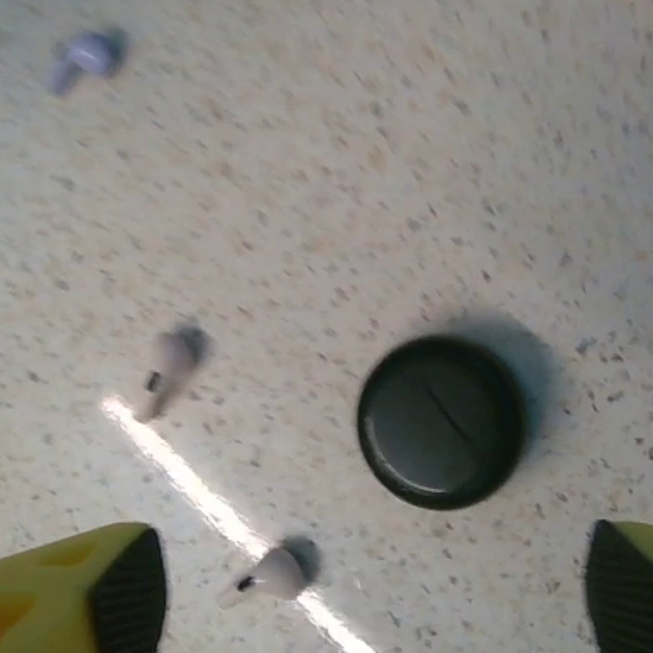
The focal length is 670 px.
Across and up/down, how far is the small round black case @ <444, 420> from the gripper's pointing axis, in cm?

right 1.9 centimetres, then down 3.4 centimetres

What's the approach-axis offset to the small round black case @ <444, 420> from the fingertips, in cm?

~8.0 centimetres

